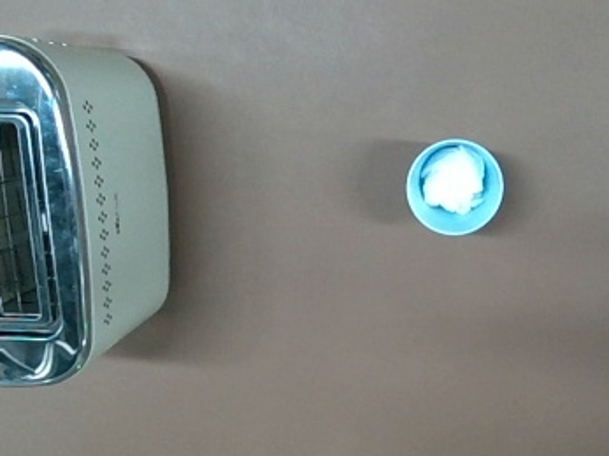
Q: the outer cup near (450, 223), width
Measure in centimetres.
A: about 8.2 cm
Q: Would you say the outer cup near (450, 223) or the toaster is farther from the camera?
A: the outer cup
